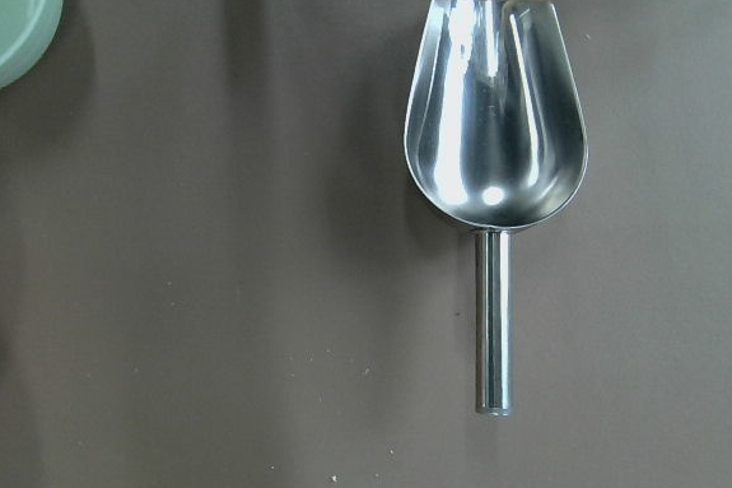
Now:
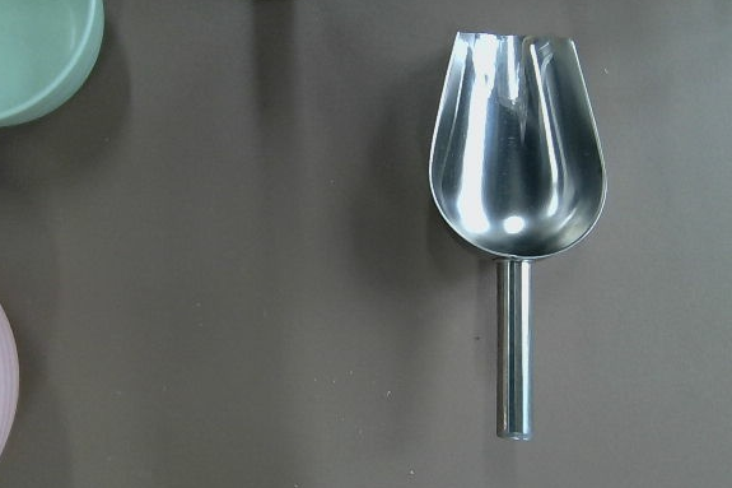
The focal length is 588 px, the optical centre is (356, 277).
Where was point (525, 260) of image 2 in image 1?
[504, 231]
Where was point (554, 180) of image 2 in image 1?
[534, 149]
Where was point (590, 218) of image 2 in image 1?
[571, 187]
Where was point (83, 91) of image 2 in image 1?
[45, 61]
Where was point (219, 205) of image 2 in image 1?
[189, 180]
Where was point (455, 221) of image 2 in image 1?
[432, 192]
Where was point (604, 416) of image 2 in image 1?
[586, 391]
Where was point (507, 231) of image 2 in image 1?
[486, 202]
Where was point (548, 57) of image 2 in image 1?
[527, 24]
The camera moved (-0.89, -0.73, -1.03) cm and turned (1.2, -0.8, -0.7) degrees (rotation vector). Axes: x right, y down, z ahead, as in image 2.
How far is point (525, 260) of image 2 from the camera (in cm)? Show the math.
Same point in image 1: (504, 231)
Lens distortion: small
With the camera's turn undone = (504, 231) rotated by (-1.2, 0.8, 0.7) degrees = (513, 245)
Disparity in y = 245 - 260 = -15 px
Pixels from centre = 245 - 277 = -32 px
Depth = (focal length * move down - pixels from centre * move ahead) / disparity = (588 * (-0.73) - (-32) * (-1.03)) / (-15) = (-429.24 - 32.96) / (-15) = -462.2 / (-15) = 30.8 cm
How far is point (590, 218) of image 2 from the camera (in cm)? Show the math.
Same point in image 1: (571, 187)
Lens distortion: small
With the camera's turn undone = (571, 187) rotated by (-1.2, 0.8, 0.7) degrees = (581, 202)
Disparity in y = 202 - 218 = -16 px
Pixels from centre = 202 - 277 = -75 px
Depth = (focal length * move down - pixels from centre * move ahead) / disparity = (588 * (-0.73) - (-75) * (-1.03)) / (-16) = (-429.24 - 77.25) / (-16) = -506.49 / (-16) = 31.7 cm
